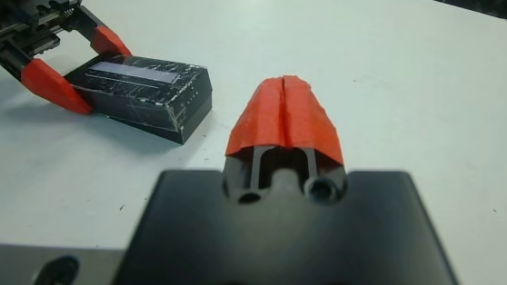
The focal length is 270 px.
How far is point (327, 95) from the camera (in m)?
0.291
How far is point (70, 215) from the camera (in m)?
0.165
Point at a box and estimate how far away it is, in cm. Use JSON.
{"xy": [161, 97], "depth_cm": 19.5}
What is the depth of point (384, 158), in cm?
23.7
